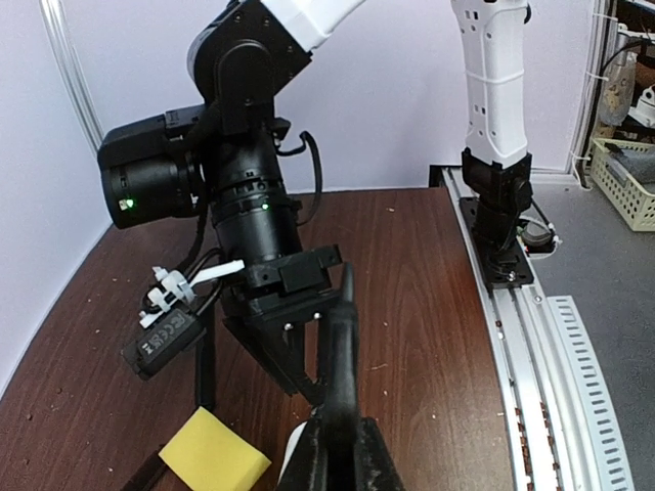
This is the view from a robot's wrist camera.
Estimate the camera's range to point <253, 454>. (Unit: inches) About 10.4 inches.
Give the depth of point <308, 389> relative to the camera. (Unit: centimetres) I'd estimate 21.9 centimetres.
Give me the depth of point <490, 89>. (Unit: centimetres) The depth is 29.4 centimetres.
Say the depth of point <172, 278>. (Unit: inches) About 7.1 inches from the camera.
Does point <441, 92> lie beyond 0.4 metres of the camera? Yes
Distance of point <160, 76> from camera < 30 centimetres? No
